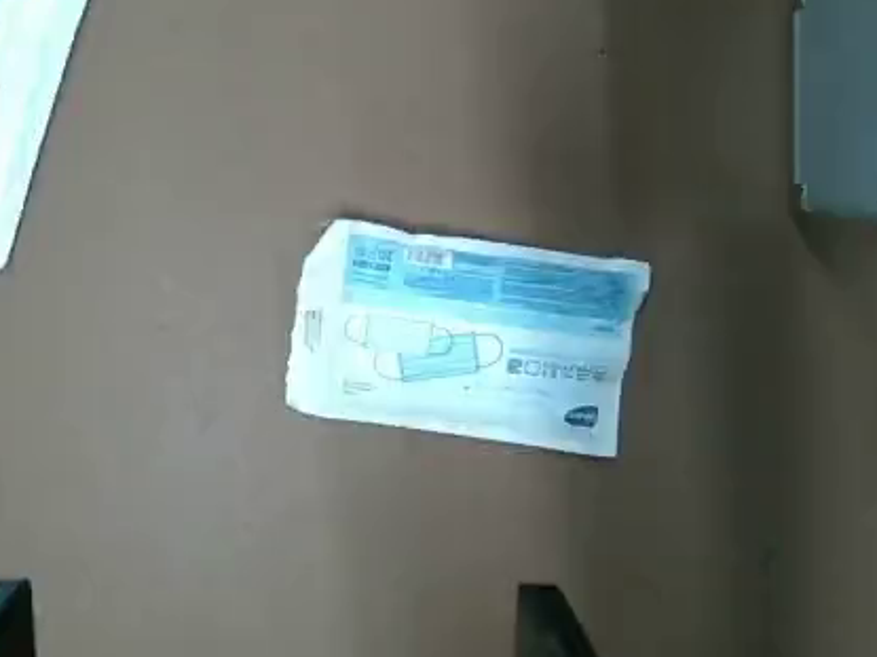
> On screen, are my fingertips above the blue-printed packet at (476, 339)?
No.
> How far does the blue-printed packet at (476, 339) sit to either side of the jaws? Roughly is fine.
About 0.11 m to the right, I think.
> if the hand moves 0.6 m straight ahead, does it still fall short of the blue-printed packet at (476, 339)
No.
